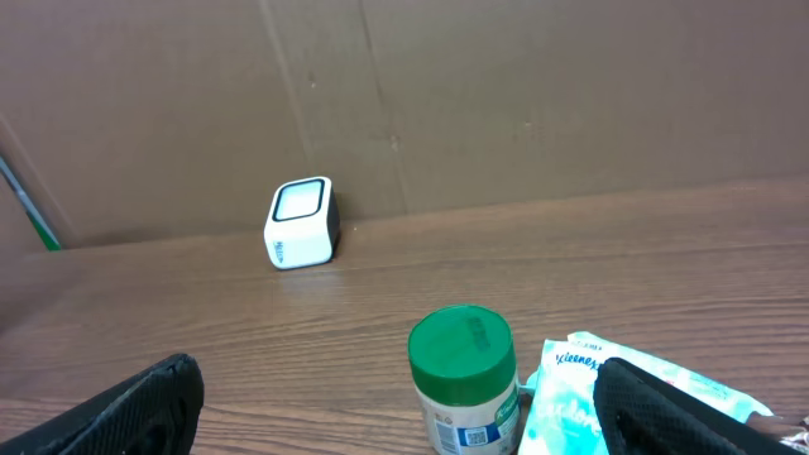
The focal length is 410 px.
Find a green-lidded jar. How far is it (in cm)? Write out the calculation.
Position in the image: (462, 355)
Edge pixels: (416, 383), (516, 377)
Apparent size = √((516 − 416)² + (383 − 377)²) = 100 px
Actual size ≈ 5.8 cm
Depth = focal length × actual size / apparent size = 410 × 5.8 / 100 = 23.8 cm
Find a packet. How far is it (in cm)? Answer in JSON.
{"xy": [563, 429], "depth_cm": 23.3}
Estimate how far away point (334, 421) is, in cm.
31.7
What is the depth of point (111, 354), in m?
0.47
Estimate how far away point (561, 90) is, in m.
0.53
